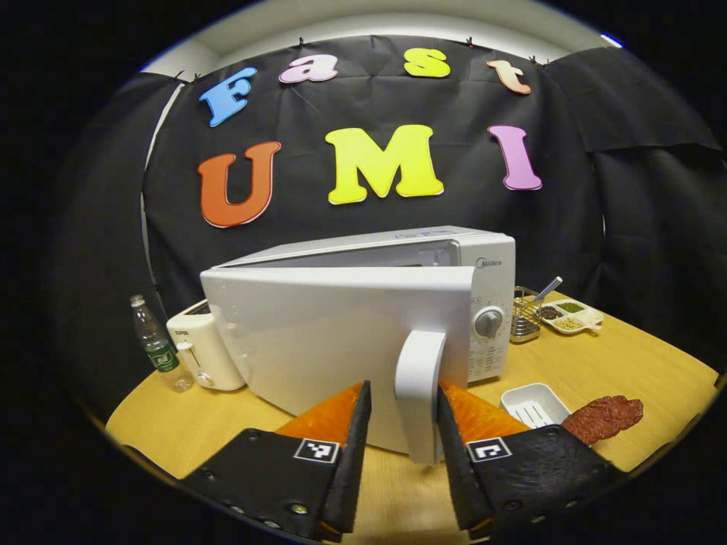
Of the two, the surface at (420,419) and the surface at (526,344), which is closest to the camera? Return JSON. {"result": "surface at (420,419)"}
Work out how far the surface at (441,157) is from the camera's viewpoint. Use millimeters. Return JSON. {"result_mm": 650}
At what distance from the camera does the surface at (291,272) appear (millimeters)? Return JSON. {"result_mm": 167}
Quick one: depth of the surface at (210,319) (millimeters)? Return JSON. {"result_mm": 331}
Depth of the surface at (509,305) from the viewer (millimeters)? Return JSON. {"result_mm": 248}
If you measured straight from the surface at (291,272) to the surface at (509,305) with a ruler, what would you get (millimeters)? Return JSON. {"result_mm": 242}
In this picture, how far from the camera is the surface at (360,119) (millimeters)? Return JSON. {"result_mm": 634}
